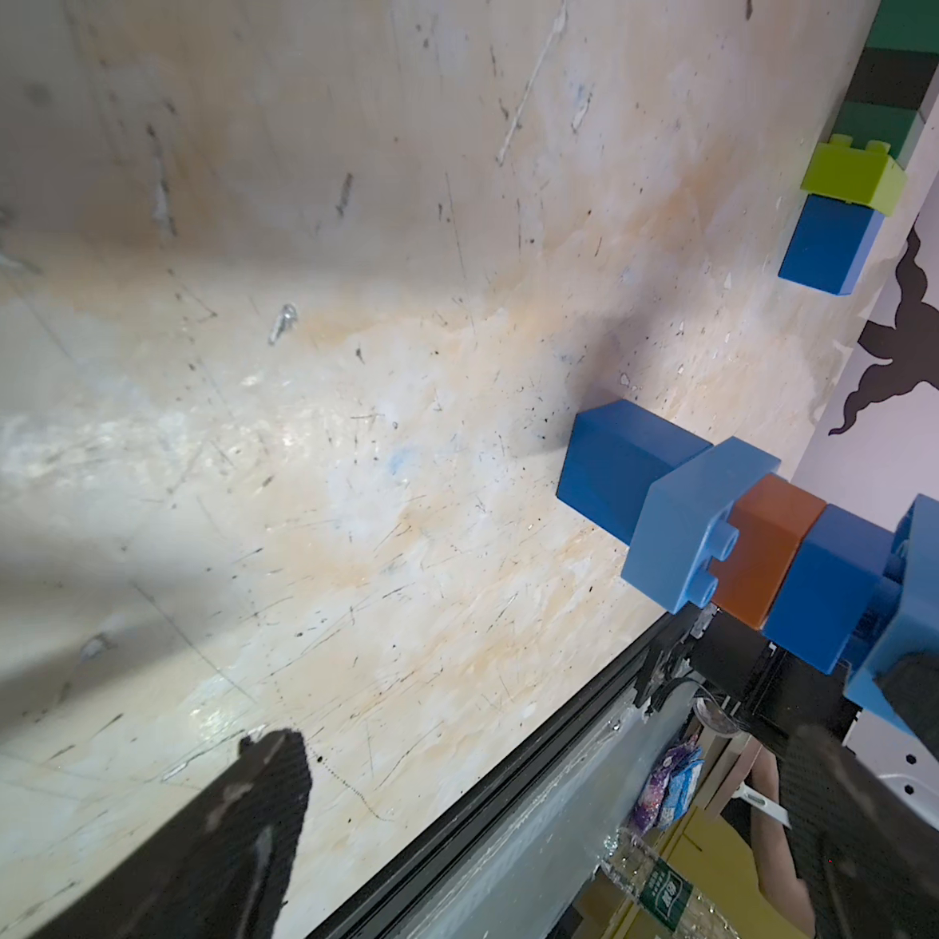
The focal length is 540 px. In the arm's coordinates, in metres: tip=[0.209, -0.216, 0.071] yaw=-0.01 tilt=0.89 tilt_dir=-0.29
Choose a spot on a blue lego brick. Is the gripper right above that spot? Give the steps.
Blue lego brick: at (685, 533)
Going straight down, the gripper lands at: (340, 577)
Error right in the picture ≈ 0.070 m
Error up in the picture ≈ -0.007 m, after correcting for the viewing angle (in raw pixels, the point is above the landing spot)
Picture right, in the arm's axes = (cos(yaw), sin(yaw)) = (cos(-0.01), sin(-0.01)) = (1.000, -0.010)
Picture up, in the arm's axes = (-sin(yaw), cos(yaw)) = (0.010, 1.000)
Move = error right × picture right + error up × picture up = 0.070 × (1.000, -0.010) + (-0.007) × (0.010, 1.000) = (0.070, -0.008) m
Target = tip + move = (0.209, -0.216) + (0.070, -0.008) = (0.279, -0.224) m
Length of the move = √(0.070² + (-0.008)²) = 0.070 m
Lined up (within 0.02 m)? 0.070 ≥ 0.02, so no
